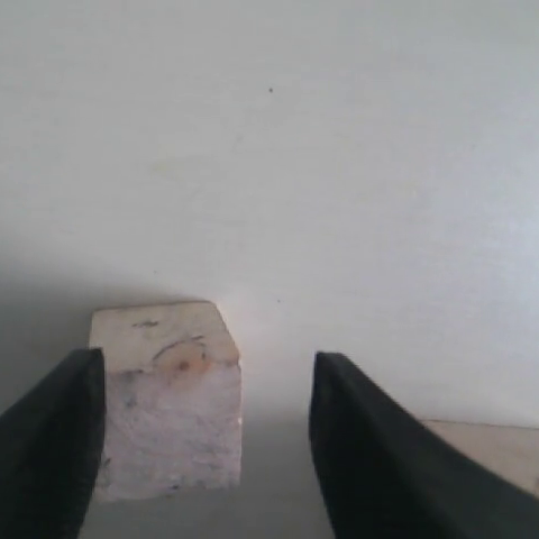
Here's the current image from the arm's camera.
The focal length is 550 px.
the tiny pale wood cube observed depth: 14 cm
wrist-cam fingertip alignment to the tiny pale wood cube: 1 cm to the left, 3 cm down
